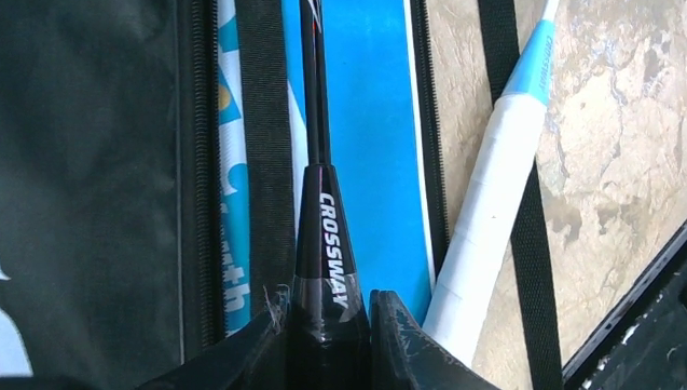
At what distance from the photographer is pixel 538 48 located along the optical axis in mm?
229

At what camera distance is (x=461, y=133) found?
24.1 centimetres

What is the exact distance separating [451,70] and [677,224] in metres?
0.187

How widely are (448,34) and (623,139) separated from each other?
0.132 meters

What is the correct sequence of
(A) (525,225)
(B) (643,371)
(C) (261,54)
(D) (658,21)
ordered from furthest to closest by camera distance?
(D) (658,21) > (B) (643,371) > (A) (525,225) > (C) (261,54)

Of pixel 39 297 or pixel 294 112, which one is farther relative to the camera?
pixel 294 112

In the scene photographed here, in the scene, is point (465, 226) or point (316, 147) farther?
point (465, 226)

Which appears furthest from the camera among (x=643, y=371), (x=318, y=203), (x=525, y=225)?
(x=643, y=371)

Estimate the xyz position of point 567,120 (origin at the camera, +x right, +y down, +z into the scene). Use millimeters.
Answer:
(130, -43, 263)

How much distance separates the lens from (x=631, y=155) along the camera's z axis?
277 mm

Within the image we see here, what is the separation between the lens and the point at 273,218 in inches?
7.73

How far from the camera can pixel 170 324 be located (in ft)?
0.577

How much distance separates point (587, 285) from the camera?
0.262 metres

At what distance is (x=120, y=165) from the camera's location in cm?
17.3

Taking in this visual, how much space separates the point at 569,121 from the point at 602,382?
0.154 meters

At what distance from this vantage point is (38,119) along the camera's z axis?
0.161 metres

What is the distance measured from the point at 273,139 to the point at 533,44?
5.45 inches

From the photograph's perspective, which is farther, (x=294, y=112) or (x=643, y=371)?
(x=643, y=371)

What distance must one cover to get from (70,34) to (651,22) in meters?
0.319

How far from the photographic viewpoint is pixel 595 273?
0.264 m

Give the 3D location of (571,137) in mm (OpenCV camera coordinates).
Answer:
(132, -33, 264)

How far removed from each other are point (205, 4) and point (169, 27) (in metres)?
0.017

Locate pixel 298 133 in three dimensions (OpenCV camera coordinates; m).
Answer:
(-0.019, -0.026, 0.203)
